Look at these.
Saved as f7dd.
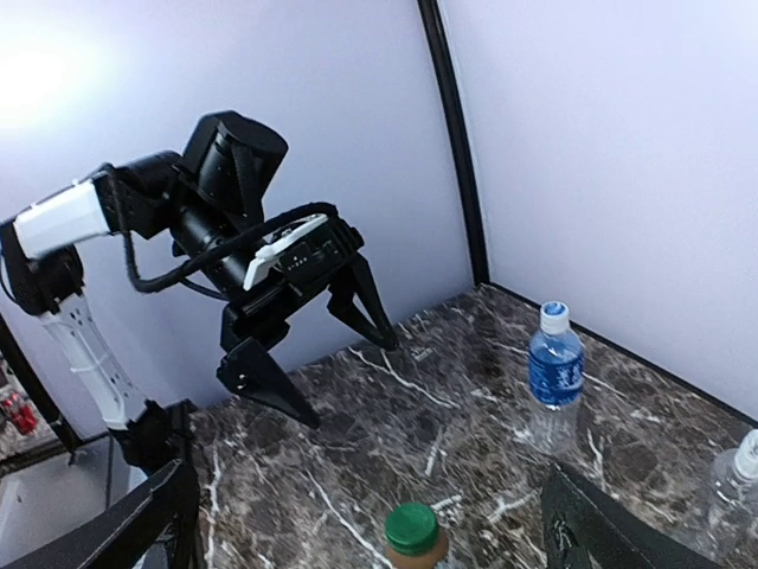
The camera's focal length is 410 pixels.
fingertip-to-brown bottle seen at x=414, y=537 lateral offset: right 33 millimetres
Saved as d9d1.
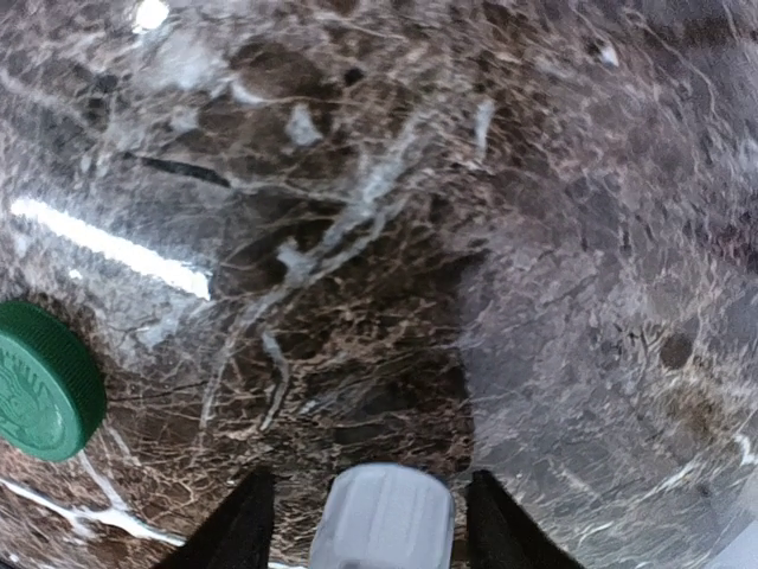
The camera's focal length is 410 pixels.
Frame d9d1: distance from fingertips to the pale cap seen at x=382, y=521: 17 millimetres
